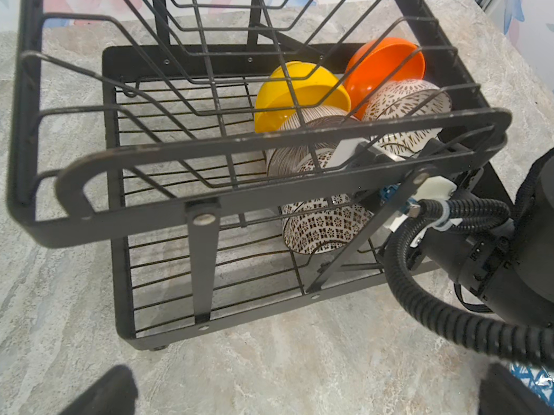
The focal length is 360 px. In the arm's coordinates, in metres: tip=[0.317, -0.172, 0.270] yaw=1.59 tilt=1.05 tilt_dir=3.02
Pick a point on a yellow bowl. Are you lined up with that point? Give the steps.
Yellow bowl: pixel (318, 84)
Going straight down, the gripper lands at: (234, 412)
Offset right in the picture: about 0.050 m
Offset up in the picture: about 0.260 m
Picture right, in the arm's axes = (cos(yaw), sin(yaw)) = (cos(1.59), sin(1.59)) = (-0.019, 1.000)
Picture up, in the arm's axes = (-sin(yaw), cos(yaw)) = (-1.000, -0.019)
Move = offset right * picture right + offset up * picture up = 0.050 * (-0.019, 1.000) + 0.260 * (-1.000, -0.019) = (-0.261, 0.045) m
Goal = tip + move = (0.317, -0.172) + (-0.261, 0.045) = (0.056, -0.127) m
Length of the move = sqrt((-0.261)^2 + 0.045^2) = 0.265 m
Lined up (within 0.02 m)? 0.265 >= 0.02, so no
